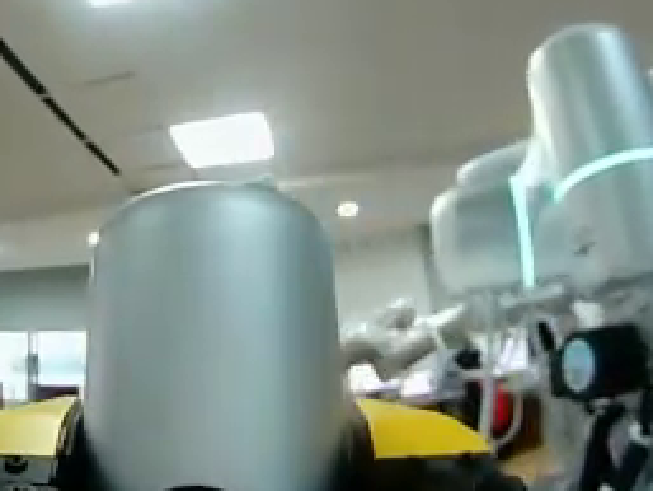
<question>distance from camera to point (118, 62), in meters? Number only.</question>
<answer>2.490</answer>
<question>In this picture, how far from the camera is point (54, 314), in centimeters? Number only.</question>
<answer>499.1</answer>
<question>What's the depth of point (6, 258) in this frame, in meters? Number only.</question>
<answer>4.685</answer>
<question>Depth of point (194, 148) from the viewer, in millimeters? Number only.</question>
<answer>3490</answer>
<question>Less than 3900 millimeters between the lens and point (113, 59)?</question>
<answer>yes</answer>
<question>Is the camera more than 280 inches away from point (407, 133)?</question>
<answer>no</answer>
